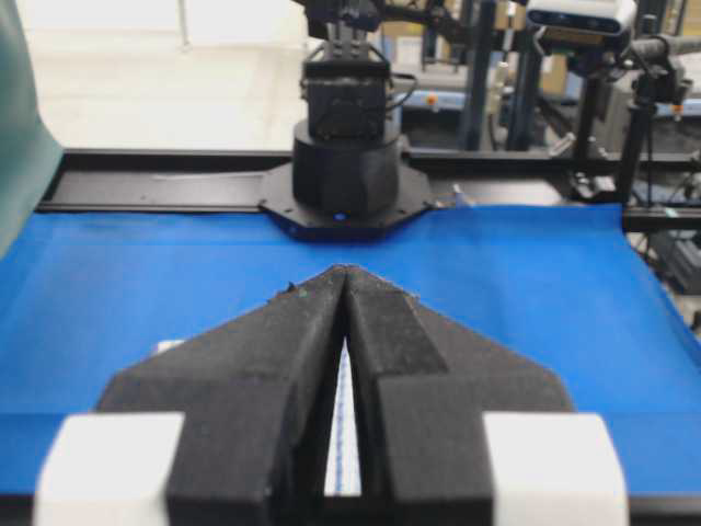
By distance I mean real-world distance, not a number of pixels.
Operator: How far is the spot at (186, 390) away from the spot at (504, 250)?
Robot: 712 mm
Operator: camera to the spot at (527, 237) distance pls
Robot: 773 mm
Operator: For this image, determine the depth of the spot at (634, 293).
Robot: 679 mm
